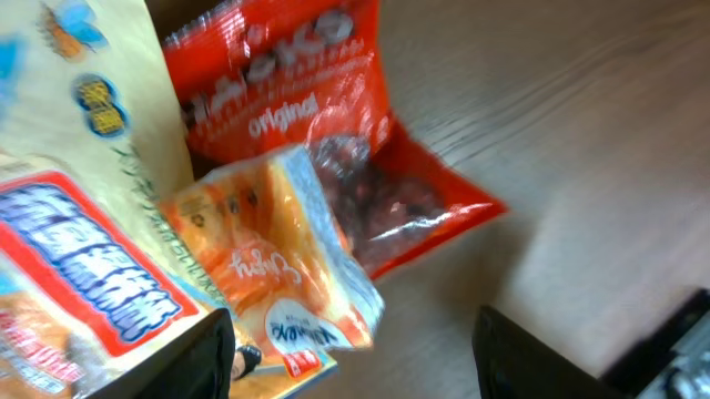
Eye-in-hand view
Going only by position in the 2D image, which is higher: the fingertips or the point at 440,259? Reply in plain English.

The point at 440,259 is higher in the 2D image.

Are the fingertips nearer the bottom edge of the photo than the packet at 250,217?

Yes.

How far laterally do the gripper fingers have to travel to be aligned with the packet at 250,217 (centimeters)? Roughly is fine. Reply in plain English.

To line the gripper up with the packet at 250,217, it needs to move 3 cm to the left.

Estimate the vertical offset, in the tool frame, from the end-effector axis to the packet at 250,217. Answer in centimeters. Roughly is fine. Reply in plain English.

The vertical component of the packet at 250,217's offset from the gripper axis, in the wrist image, is 2 cm up.

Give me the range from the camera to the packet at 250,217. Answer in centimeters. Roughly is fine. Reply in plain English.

In camera coordinates, the packet at 250,217 has a depth of 11 cm.

